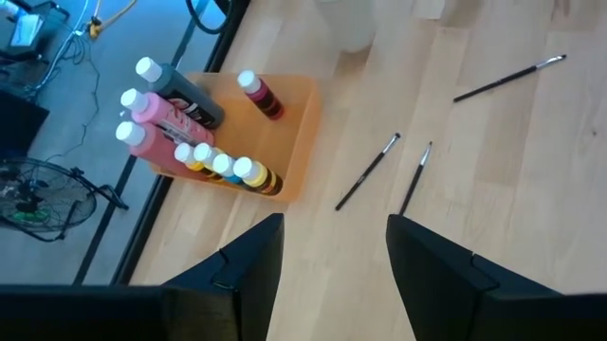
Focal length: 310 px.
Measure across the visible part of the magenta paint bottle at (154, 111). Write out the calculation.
True size ≈ 16.4 cm
Edge pixels: (121, 95), (214, 142)
Size in pixels = √((214 - 121)² + (142 - 95)²) = 104 px
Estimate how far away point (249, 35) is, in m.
0.605
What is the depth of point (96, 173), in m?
1.967
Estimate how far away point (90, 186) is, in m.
1.610
